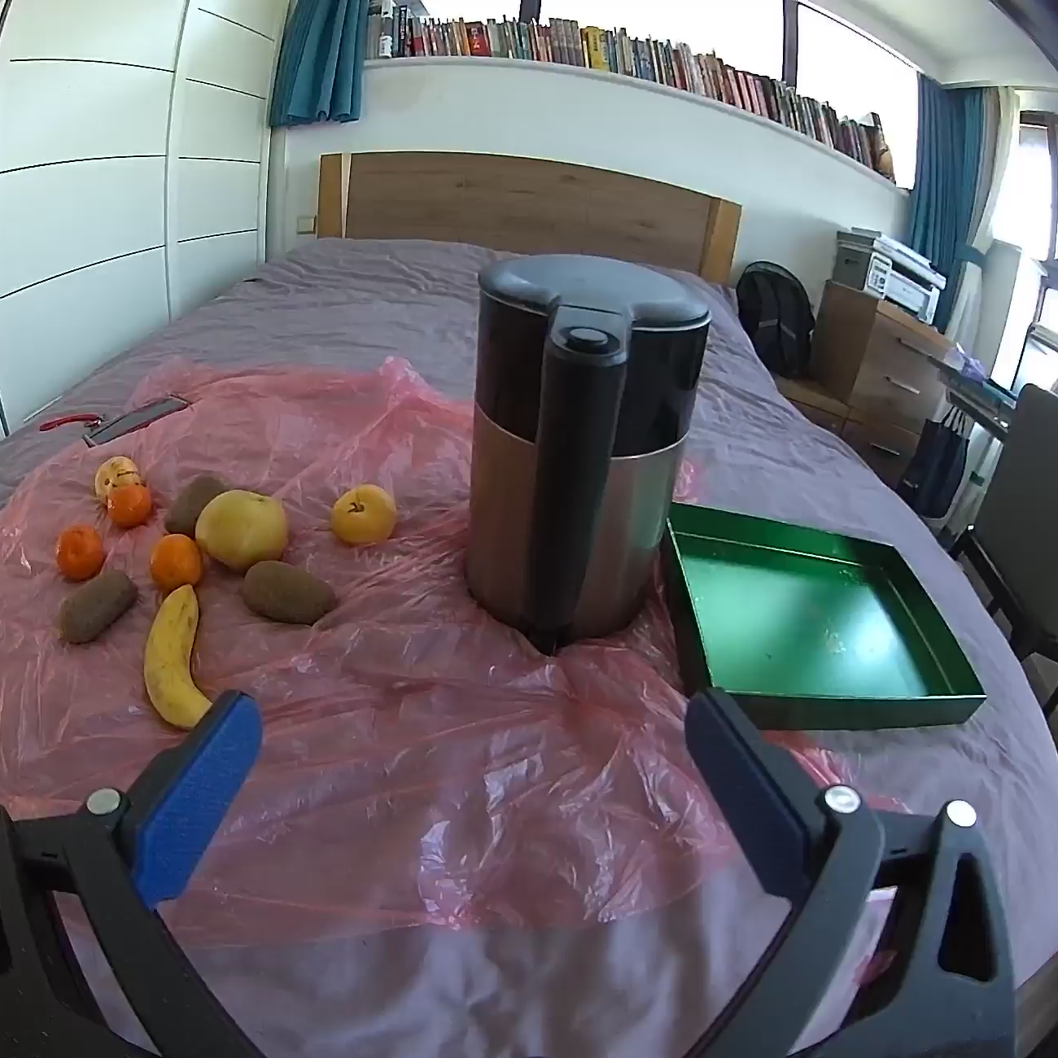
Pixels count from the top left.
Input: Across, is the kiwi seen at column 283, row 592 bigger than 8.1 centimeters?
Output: no
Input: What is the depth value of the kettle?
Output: 16.3 centimeters
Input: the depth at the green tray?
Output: 35.0 centimeters
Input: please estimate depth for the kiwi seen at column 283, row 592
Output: 32.8 centimeters
